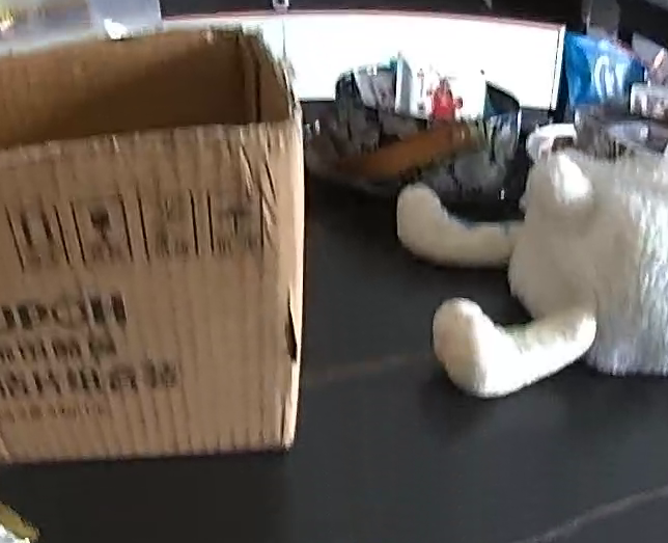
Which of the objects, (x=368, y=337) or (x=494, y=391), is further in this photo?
(x=368, y=337)

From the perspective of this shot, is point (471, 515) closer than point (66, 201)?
No

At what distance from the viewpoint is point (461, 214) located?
1.503ft

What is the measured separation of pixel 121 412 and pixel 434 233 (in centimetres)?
24.0

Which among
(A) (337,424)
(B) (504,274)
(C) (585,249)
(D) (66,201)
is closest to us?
(D) (66,201)

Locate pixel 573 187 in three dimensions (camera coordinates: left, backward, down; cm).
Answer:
(-13.0, -32.6, -4.8)

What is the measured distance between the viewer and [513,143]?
481 mm

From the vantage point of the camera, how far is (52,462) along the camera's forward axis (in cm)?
25.9

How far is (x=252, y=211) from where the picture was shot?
0.203 m

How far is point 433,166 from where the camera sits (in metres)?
0.456

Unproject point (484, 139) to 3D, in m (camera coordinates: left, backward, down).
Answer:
(-0.113, -0.454, -0.097)

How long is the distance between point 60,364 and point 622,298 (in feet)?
0.892

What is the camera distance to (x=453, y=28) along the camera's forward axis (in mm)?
1365

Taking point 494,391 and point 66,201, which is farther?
point 494,391

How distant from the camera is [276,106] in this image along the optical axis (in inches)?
9.94

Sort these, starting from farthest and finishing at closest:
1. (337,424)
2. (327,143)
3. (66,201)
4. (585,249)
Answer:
(327,143) > (585,249) > (337,424) > (66,201)

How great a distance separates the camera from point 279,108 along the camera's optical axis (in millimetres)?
245

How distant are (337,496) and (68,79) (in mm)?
243

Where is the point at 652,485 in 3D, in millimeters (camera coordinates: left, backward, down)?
(-164, -277, 94)

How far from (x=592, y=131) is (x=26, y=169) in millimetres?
444

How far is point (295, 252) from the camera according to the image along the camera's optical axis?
0.717ft

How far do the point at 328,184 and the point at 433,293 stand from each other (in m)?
0.153

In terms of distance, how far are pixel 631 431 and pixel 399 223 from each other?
0.201 m
